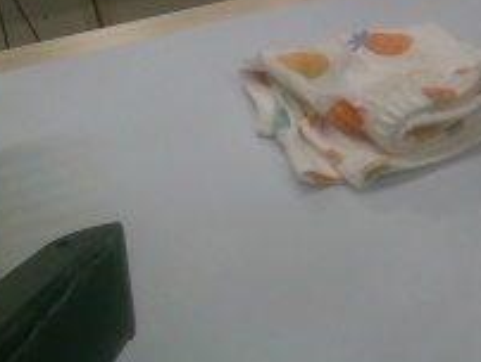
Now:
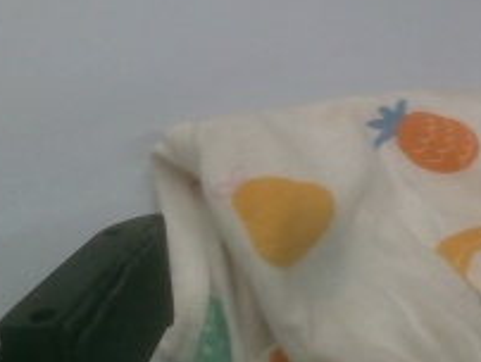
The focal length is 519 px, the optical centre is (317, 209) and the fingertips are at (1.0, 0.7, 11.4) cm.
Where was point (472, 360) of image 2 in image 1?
[400, 86]
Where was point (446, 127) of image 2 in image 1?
[392, 37]
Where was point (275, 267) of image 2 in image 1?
[302, 76]
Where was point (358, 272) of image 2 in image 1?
[347, 82]
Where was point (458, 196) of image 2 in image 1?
[403, 62]
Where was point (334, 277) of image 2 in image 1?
[334, 83]
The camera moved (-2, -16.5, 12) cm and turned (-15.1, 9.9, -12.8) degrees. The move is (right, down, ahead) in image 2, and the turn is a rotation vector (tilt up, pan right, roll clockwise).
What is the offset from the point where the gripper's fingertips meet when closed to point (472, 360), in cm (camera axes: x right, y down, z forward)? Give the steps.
In image 1: (400, 86)
Lens distortion: small
Corrected for the turn = (400, 86) rotated by (15.1, -9.9, 12.8) degrees = (357, -53)
Parallax in y = -53 - 360 = -413 px
Pixels from centre = -53 - 209 = -262 px
Depth = (focal length * move down - pixels from centre * move ahead) / parallax = (519 * (-16.5) - (-262) * 12) / (-413) = (-8563.5 - (-3144)) / (-413) = -5419.5 / (-413) = 13.1 cm
Right of the camera = (x - centre x) * depth / focal length = (472 - 317) * 13.1 / 519 = 3.9 cm
Down from the camera = (y - centre y) * depth / focal length = (360 - 209) * 13.1 / 519 = 3.8 cm
From the fingertips = (right, down, depth) - fingertips = (3.9, 3.8, 13.1) - (1.0, 0.7, 11.4) = (2.9, 3.1, 1.7) cm
Is that point where the fingertips would close? no
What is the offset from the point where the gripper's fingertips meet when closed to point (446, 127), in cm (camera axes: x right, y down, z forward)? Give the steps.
In image 1: (392, 37)
Lens distortion: small
Corrected for the turn = (392, 37) rotated by (15.1, -9.9, 12.8) degrees = (363, -114)
Parallax in y = -114 - 127 = -241 px
Pixels from centre = -114 - 209 = -323 px
Depth = (focal length * move down - pixels from centre * move ahead) / parallax = (519 * (-16.5) - (-323) * 12) / (-241) = (-8563.5 - (-3876)) / (-241) = -4687.5 / (-241) = 19.5 cm
Right of the camera = (x - centre x) * depth / focal length = (446 - 317) * 19.5 / 519 = 4.8 cm
Down from the camera = (y - centre y) * depth / focal length = (127 - 209) * 19.5 / 519 = -3.1 cm
From the fingertips = (right, down, depth) - fingertips = (4.8, -3.1, 19.5) - (1.0, 0.7, 11.4) = (3.8, -3.8, 8.1) cm
Is that point where the fingertips would close? no
